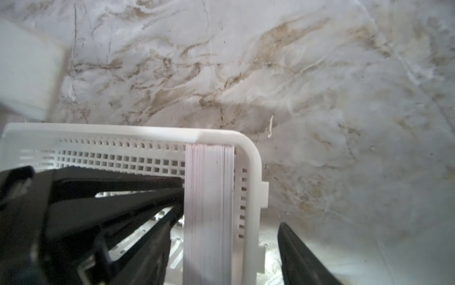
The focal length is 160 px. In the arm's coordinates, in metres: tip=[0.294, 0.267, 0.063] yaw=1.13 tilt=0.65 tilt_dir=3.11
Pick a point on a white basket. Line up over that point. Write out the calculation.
White basket: at (150, 150)
Where the gripper would land: (222, 232)
Error right in the image ≈ -0.080 m
Error up in the image ≈ 0.048 m
Image right, in the arm's axes = (cos(yaw), sin(yaw)) = (cos(1.13), sin(1.13)) = (0.427, 0.904)
Image up, in the arm's axes = (-sin(yaw), cos(yaw)) = (-0.904, 0.427)
Move = error right · image right + error up · image up = -0.080 · (0.427, 0.904) + 0.048 · (-0.904, 0.427) = (-0.078, -0.052) m
Target = tip + move = (0.294, 0.267) + (-0.078, -0.052) = (0.216, 0.215) m
Length of the move = √((-0.078)² + (-0.052)²) = 0.094 m
Lined up to begin with (within 0.02 m)? 0.094 ≥ 0.02, so no
